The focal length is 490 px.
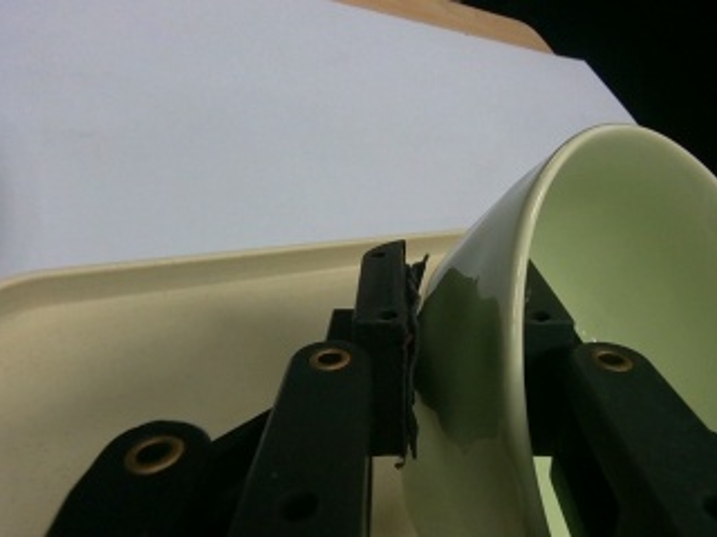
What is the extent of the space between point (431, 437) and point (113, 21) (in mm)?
279

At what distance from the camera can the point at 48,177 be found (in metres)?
0.20

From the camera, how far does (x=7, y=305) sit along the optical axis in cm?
16.0

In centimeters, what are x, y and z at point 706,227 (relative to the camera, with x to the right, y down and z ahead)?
(11.8, -1.4, 15.5)

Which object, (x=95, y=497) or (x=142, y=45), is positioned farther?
(x=142, y=45)

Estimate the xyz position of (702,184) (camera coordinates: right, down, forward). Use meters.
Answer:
(0.110, -0.027, 0.146)

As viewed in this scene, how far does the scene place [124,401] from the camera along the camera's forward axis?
0.16 meters

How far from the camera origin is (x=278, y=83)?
29.5cm

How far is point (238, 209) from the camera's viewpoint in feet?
0.76

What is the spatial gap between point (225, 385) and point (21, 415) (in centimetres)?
5.9

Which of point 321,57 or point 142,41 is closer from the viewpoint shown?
point 142,41

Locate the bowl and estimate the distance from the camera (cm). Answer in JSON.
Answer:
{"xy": [641, 325], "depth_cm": 17.5}

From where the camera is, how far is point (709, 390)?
6.33 inches

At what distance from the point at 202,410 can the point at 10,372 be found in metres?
0.06

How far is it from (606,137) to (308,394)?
0.350 ft

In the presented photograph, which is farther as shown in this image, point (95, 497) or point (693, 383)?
point (693, 383)

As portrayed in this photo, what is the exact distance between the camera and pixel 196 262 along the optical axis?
19.1 centimetres

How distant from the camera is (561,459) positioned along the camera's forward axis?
71mm
